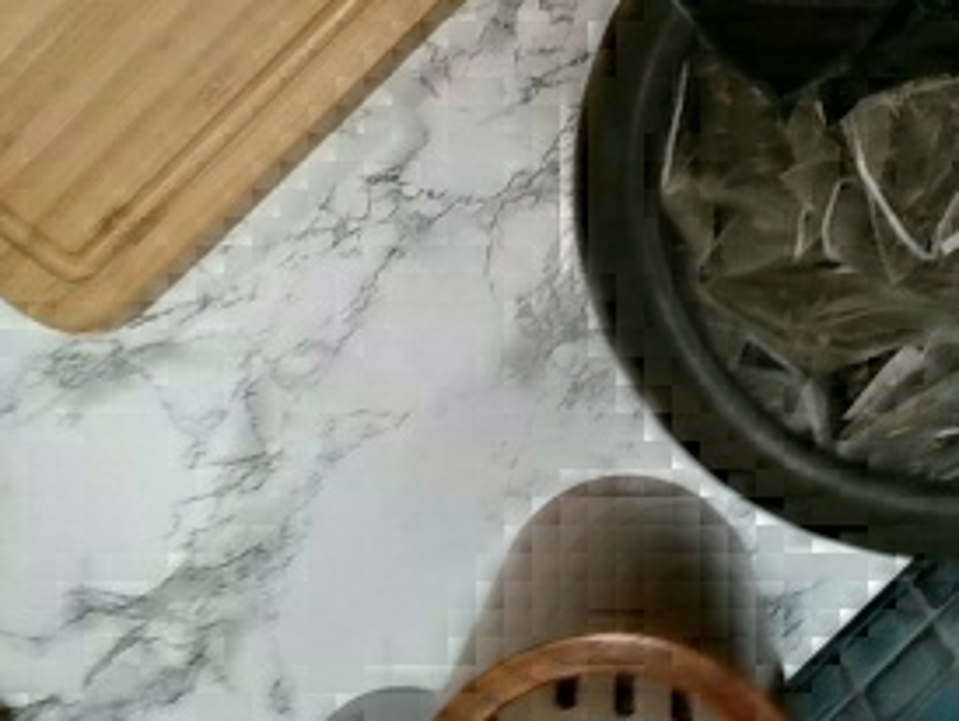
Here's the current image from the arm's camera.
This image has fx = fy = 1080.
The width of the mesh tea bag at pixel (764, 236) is 1.8 cm.
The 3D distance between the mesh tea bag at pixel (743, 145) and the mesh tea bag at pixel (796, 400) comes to 5.5 cm.
